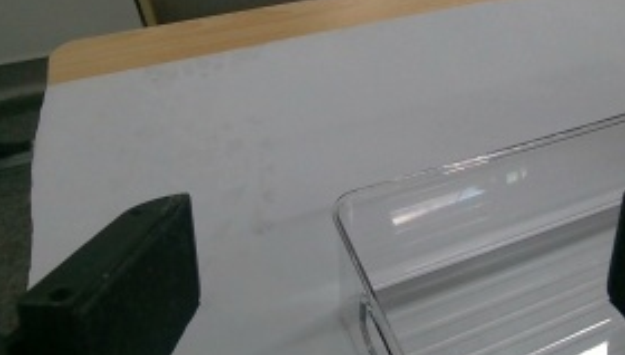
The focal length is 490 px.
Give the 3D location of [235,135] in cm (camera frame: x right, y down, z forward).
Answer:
(-5.1, -2.8, 33.0)

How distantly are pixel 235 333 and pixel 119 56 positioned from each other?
282 mm

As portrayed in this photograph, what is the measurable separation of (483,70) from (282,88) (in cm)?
15.6

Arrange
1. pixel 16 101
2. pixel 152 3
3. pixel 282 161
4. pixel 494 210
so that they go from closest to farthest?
pixel 494 210, pixel 282 161, pixel 16 101, pixel 152 3

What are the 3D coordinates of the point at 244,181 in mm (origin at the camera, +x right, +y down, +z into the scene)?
(-41, 3, 300)

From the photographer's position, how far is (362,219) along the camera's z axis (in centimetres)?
20.6

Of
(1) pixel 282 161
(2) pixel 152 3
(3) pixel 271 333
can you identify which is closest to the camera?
(3) pixel 271 333

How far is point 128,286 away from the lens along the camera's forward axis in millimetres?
73

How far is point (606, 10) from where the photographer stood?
1.401ft

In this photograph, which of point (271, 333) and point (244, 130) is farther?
point (244, 130)

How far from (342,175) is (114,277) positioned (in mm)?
235

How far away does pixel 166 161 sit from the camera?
1.037ft

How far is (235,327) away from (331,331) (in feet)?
0.152

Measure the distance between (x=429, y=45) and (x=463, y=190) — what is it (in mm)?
206

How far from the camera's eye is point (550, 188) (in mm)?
282

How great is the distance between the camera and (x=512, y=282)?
0.787 feet

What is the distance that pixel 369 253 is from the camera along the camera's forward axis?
0.815 feet

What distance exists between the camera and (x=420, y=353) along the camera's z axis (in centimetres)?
21.8

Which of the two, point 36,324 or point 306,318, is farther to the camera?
point 306,318

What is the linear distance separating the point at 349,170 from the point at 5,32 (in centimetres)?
134.4

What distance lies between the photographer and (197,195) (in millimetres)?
295

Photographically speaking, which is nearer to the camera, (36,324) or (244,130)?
(36,324)

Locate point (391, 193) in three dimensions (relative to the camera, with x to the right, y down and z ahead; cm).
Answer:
(3.2, 0.6, 19.5)
